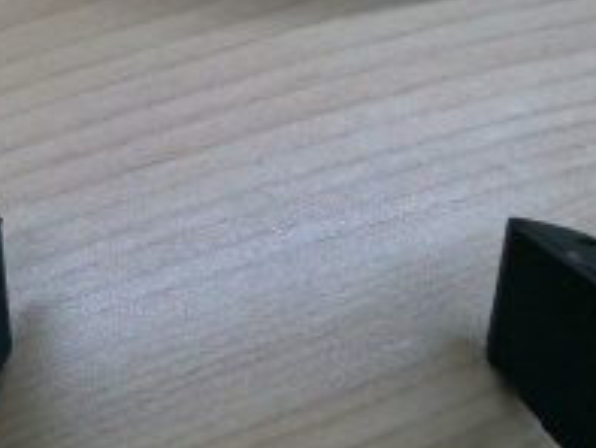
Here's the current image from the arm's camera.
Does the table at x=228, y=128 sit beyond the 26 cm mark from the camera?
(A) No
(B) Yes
A
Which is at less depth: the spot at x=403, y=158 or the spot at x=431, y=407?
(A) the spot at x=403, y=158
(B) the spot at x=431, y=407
B
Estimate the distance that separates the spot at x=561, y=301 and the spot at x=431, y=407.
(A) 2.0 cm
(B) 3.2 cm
B
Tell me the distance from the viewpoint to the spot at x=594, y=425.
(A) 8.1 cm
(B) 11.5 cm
A
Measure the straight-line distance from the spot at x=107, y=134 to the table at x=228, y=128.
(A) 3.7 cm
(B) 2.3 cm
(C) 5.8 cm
B
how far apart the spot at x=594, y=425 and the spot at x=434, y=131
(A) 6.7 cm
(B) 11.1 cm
A
